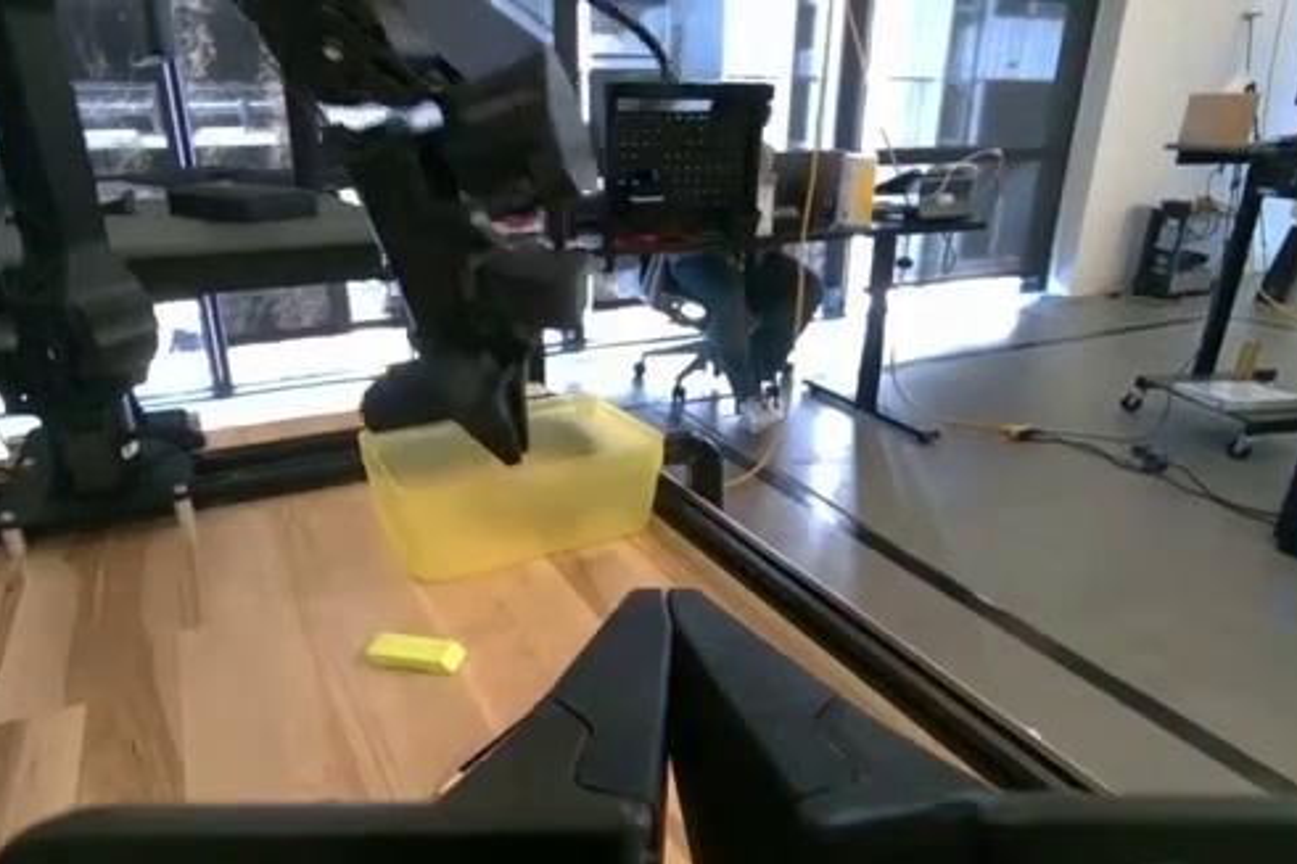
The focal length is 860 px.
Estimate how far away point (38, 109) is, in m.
0.51
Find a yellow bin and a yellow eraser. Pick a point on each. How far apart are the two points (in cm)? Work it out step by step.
Yellow bin: at (479, 513), depth: about 52.8 cm
Yellow eraser: at (402, 651), depth: about 45.7 cm
Difference across the image: about 7.7 cm
Depth difference = 52.8 - 45.7 = 7.1 cm
Total distance = sqrt(difference across the image^2 + depth difference^2) = sqrt(7.7^2 + 7.1^2) = 10.5 cm
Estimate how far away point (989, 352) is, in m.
4.11
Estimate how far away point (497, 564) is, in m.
0.55
